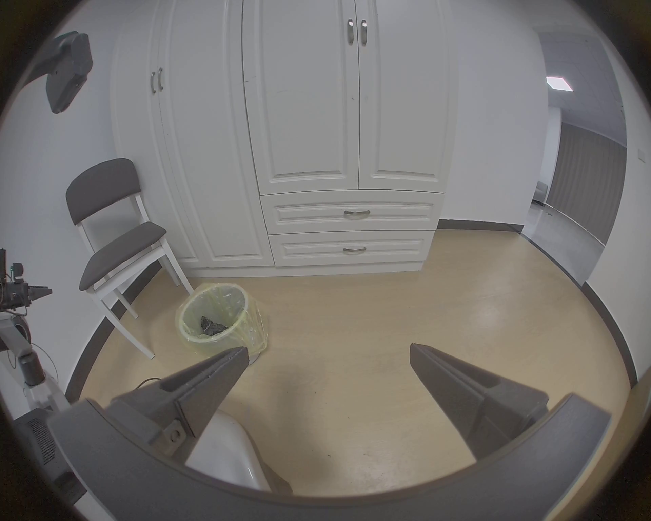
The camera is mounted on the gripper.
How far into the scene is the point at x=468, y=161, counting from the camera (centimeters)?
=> 100.4 centimeters.
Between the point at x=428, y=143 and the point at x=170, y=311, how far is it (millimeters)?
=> 1426 millimeters.
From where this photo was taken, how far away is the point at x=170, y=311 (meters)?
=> 0.722 meters.
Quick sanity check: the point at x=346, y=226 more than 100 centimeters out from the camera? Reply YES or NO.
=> NO.
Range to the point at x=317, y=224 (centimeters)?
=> 74.7 centimeters.
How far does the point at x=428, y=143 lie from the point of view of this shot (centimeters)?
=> 53.9 centimeters.
